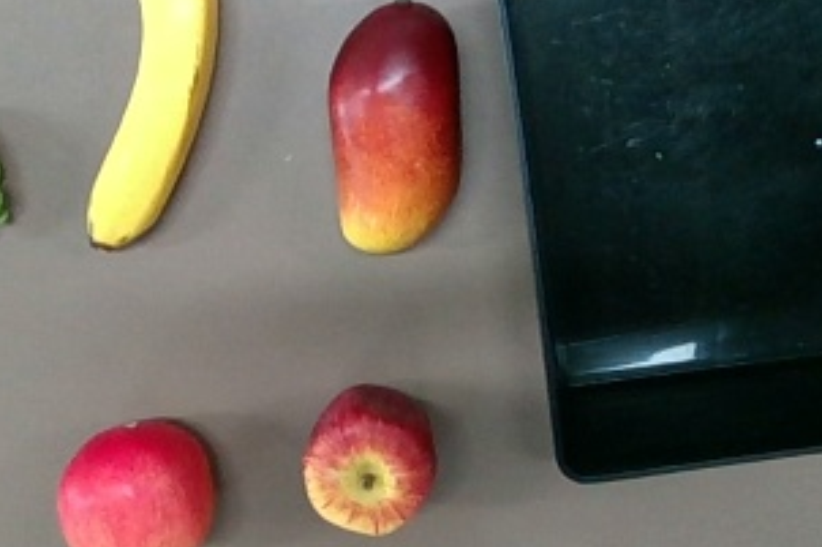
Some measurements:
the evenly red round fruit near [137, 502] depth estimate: 51.6 cm
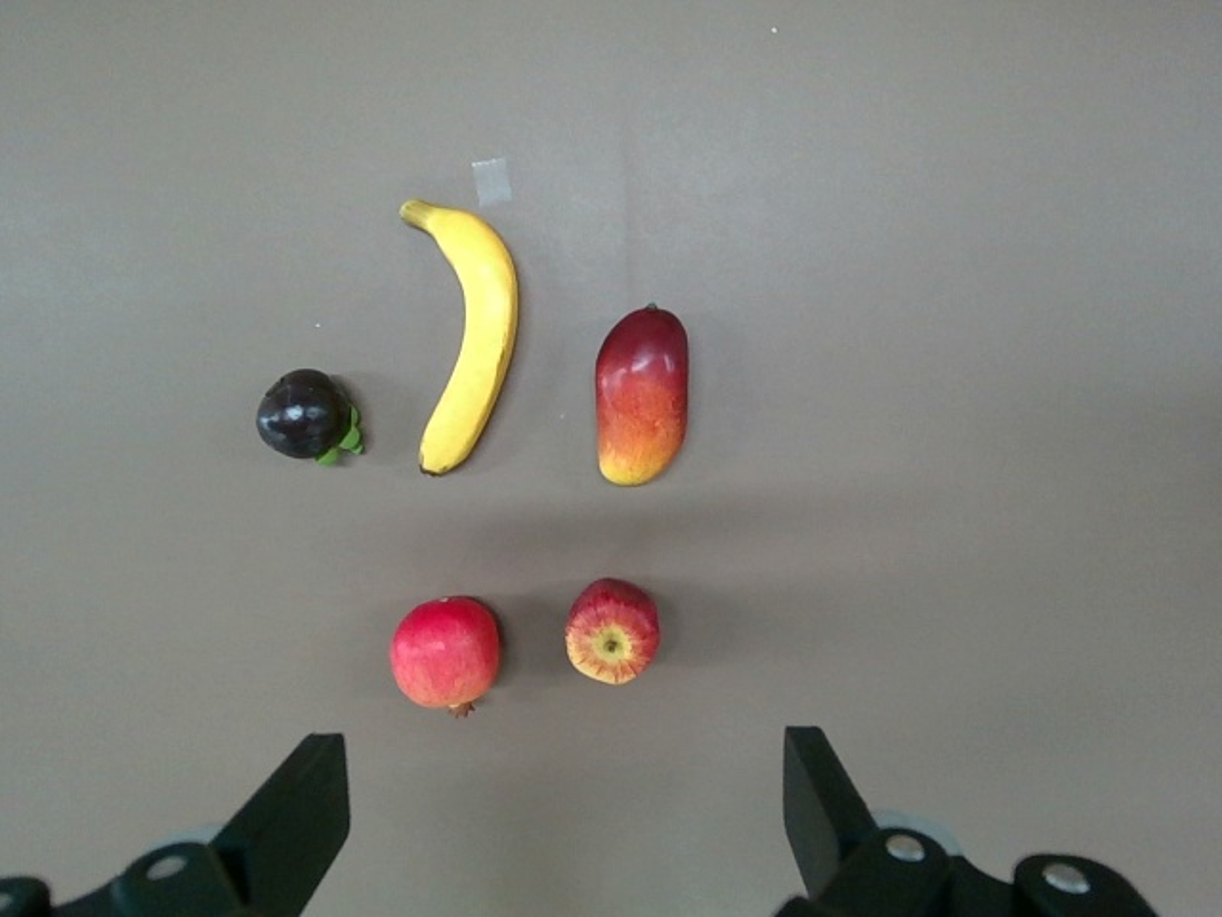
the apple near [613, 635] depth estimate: 50.9 cm
